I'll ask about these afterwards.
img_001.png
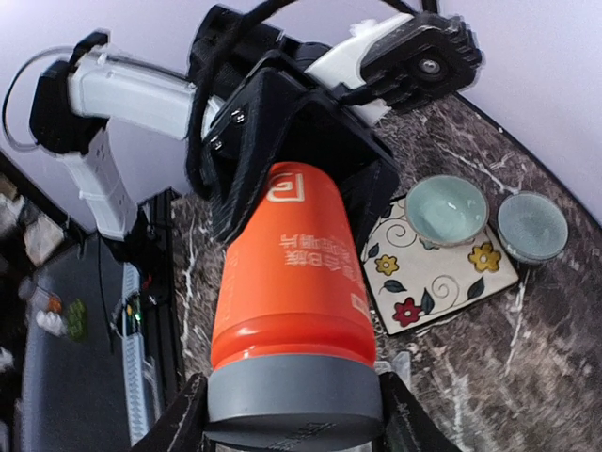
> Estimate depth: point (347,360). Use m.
0.08
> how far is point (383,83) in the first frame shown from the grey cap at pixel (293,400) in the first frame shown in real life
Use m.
0.13
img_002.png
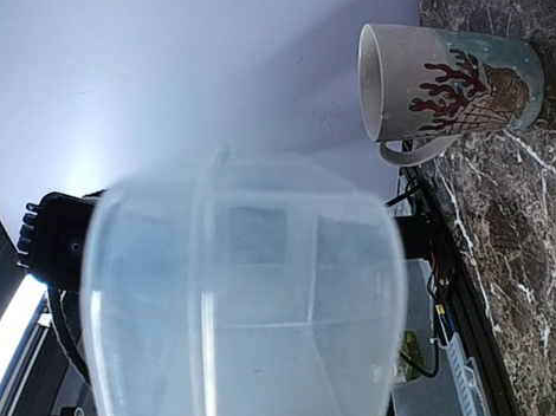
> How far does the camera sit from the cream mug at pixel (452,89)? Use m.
0.26
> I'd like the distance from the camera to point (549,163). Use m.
0.27
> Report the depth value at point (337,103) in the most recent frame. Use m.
0.65
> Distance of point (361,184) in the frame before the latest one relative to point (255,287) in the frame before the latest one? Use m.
0.10
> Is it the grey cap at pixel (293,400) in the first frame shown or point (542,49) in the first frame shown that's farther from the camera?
point (542,49) in the first frame shown
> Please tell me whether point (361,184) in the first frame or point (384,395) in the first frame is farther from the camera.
point (361,184) in the first frame
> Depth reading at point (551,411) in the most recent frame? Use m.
0.25
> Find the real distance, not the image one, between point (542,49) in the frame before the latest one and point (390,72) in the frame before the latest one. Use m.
0.49
